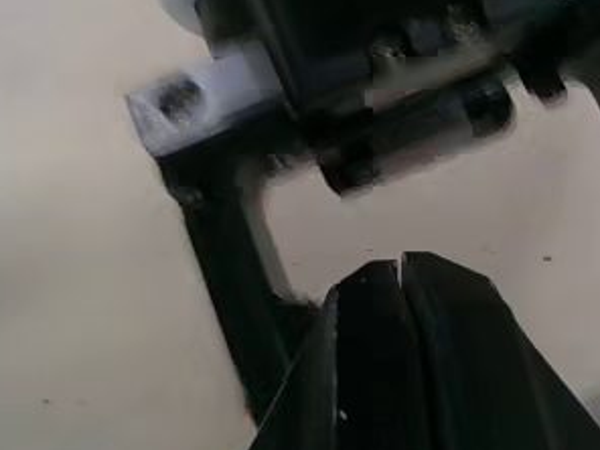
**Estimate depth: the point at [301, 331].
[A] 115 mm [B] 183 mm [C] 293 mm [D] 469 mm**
[A]

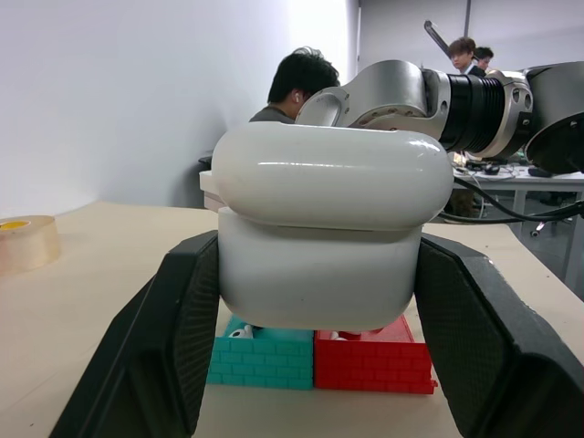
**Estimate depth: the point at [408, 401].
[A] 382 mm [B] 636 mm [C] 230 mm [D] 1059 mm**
[C]

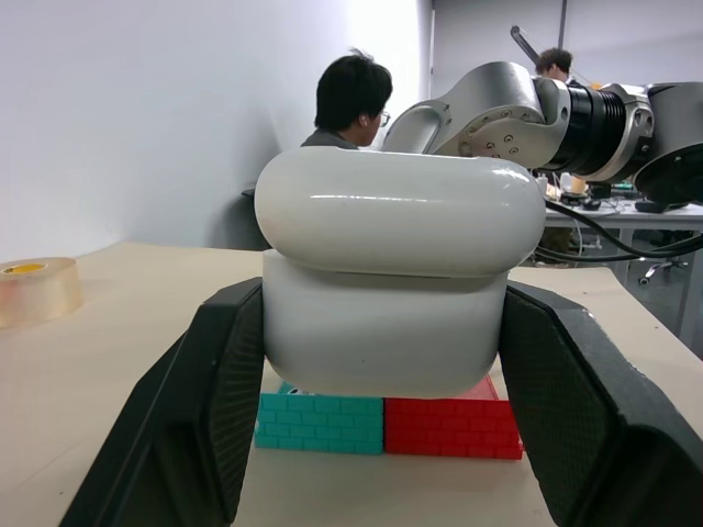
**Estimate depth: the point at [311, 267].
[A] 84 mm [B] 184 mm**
[A]

